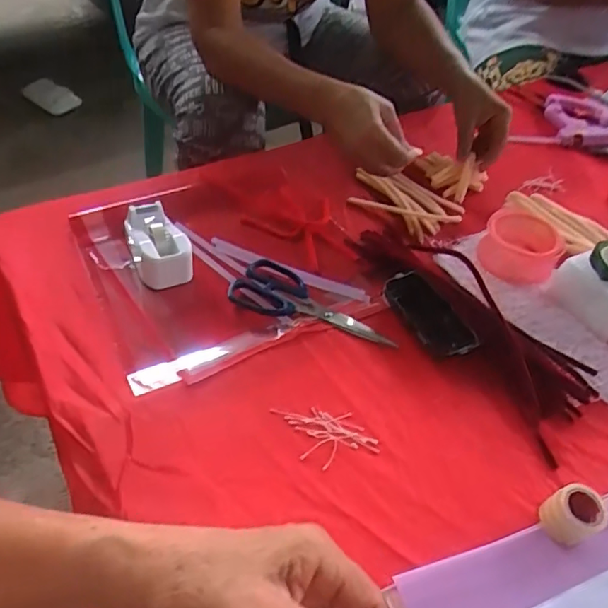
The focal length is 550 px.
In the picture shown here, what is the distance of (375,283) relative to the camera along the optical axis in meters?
0.60

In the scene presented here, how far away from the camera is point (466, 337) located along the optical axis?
53.5cm

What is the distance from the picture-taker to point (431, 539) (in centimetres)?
43.1

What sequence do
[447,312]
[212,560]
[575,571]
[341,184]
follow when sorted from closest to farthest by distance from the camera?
[212,560] → [575,571] → [447,312] → [341,184]

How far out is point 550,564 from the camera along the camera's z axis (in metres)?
0.42

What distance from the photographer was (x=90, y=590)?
23.7 cm

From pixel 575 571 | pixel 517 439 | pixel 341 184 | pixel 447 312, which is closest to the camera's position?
pixel 575 571

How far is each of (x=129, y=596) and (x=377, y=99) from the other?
0.56 meters

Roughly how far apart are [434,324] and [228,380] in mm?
211

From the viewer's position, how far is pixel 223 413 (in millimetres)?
473

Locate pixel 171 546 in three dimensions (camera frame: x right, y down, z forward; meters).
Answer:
(-0.057, 0.104, 0.237)

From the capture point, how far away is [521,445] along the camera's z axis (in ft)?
1.59

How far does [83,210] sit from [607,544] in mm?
598

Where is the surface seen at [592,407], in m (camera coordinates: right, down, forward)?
(0.270, 0.097, 0.516)

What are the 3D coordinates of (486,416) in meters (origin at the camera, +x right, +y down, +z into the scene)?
(0.165, 0.102, 0.497)

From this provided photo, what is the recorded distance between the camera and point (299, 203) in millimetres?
699

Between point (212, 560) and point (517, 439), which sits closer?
point (212, 560)

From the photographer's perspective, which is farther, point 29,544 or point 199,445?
point 199,445

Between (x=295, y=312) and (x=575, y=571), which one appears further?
(x=295, y=312)

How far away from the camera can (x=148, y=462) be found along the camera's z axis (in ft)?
1.45

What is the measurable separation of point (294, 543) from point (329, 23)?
94.9 centimetres

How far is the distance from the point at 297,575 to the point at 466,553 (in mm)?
228

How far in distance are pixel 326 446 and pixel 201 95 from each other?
51.2 centimetres
